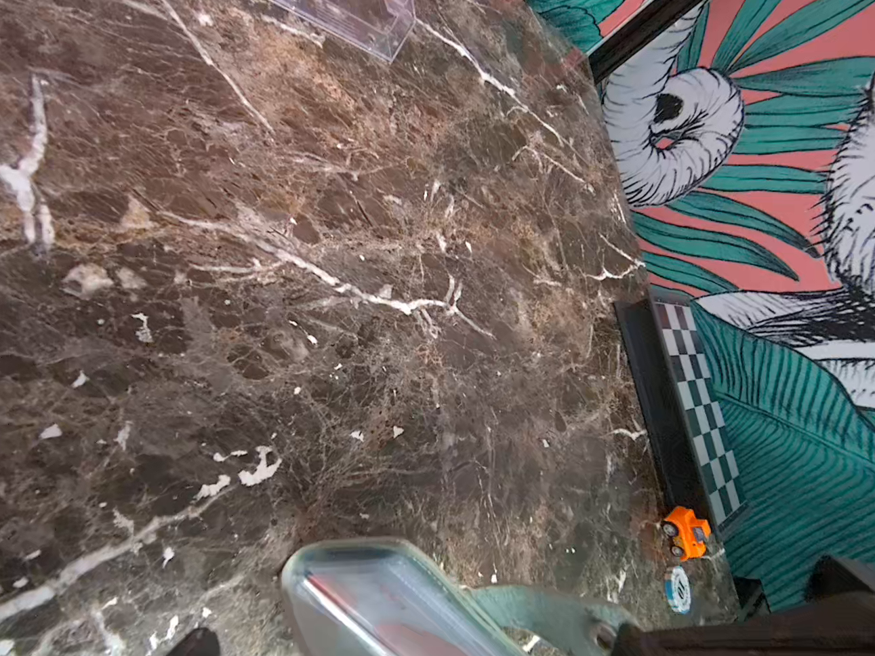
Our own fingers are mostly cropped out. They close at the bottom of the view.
- claw tip to the orange toy car at pixel (x=687, y=531) distance: 0.450 meters.
